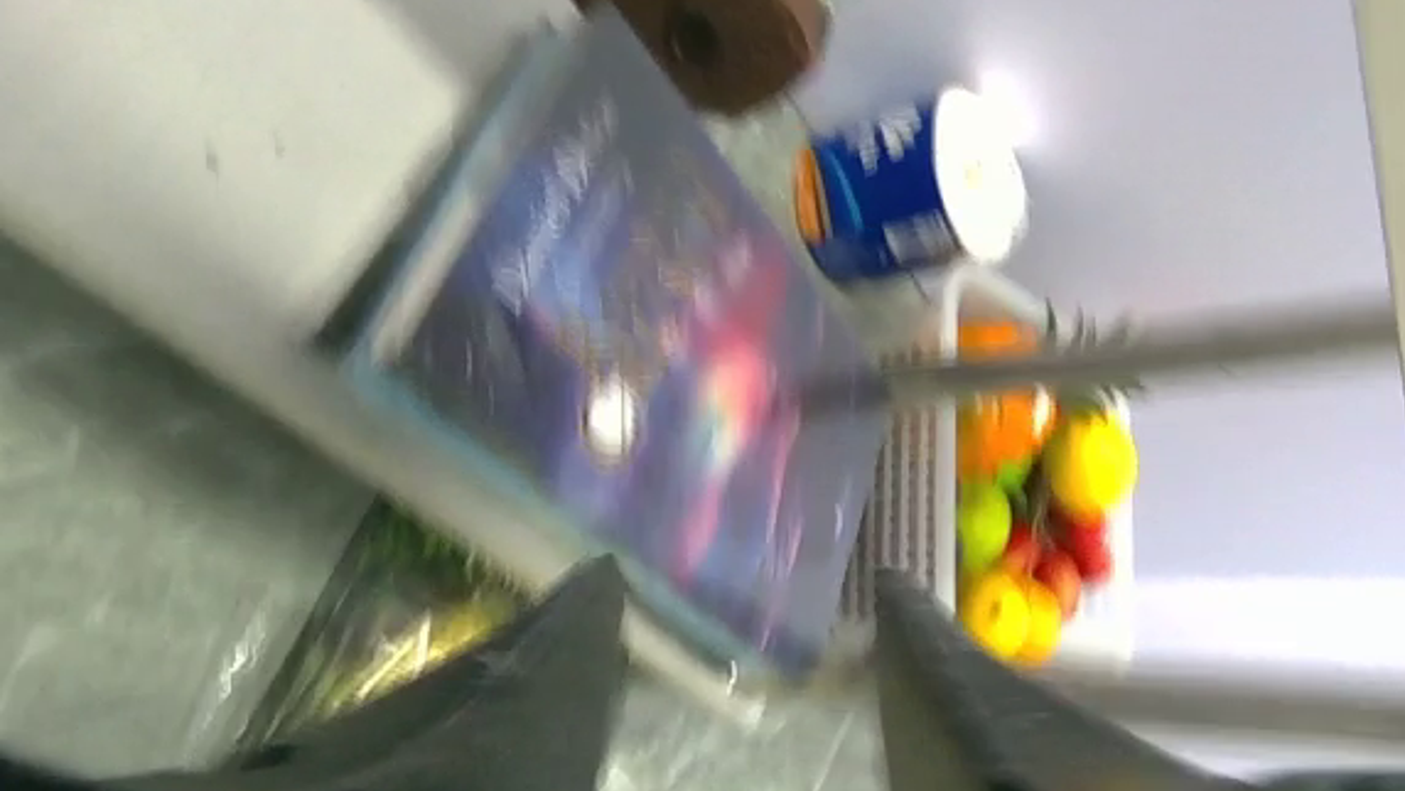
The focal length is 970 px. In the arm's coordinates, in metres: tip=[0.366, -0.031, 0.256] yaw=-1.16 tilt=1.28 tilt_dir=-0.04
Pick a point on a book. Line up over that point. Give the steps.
Book: at (593, 286)
Going straight down, the gripper lands at: (94, 590)
Gap right in the image ≈ 0.083 m
Gap up in the image ≈ 0.098 m
Image right, in the arm's axes = (cos(yaw), sin(yaw)) = (cos(-1.16), sin(-1.16)) = (0.399, -0.917)
Image up, in the arm's axes = (-sin(yaw), cos(yaw)) = (0.917, 0.399)
Move = gap right · image right + gap up · image up = 0.083 · (0.399, -0.917) + 0.098 · (0.917, 0.399) = (0.123, -0.037) m
New position = tip + move = (0.366, -0.031) + (0.123, -0.037) = (0.489, -0.068) m
Distance to move = √(0.123² + (-0.037)²) = 0.128 m
Lined up already (within 0.02 m)? 0.128 ≥ 0.02, so no
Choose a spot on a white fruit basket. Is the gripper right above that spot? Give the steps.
White fruit basket: at (910, 524)
Going straight down, the gripper lands at: (94, 590)
Gap right in the image ≈ 0.366 m
Gap up in the image ≈ 0.050 m
Image right, in the arm's axes = (cos(yaw), sin(yaw)) = (cos(-1.16), sin(-1.16)) = (0.399, -0.917)
Image up, in the arm's axes = (-sin(yaw), cos(yaw)) = (0.917, 0.399)
Move = gap right · image right + gap up · image up = 0.366 · (0.399, -0.917) + 0.050 · (0.917, 0.399) = (0.192, -0.316) m
New position = tip + move = (0.366, -0.031) + (0.192, -0.316) = (0.558, -0.347) m
Distance to move = √(0.192² + (-0.316)²) = 0.370 m
Lined up (within 0.02 m)? 0.370 ≥ 0.02, so no
